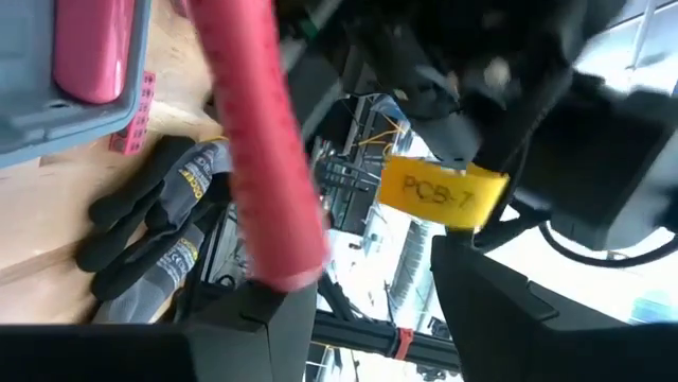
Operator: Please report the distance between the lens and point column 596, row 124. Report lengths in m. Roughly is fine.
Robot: 0.13
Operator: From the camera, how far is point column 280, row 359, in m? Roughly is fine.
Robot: 0.07
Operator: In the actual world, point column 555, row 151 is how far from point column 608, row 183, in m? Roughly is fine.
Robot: 0.02
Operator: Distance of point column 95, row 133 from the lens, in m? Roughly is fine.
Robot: 0.14
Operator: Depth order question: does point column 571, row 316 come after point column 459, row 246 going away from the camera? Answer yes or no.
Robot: no
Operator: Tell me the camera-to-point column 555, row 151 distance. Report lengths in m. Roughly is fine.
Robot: 0.14
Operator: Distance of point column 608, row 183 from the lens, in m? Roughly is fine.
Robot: 0.12
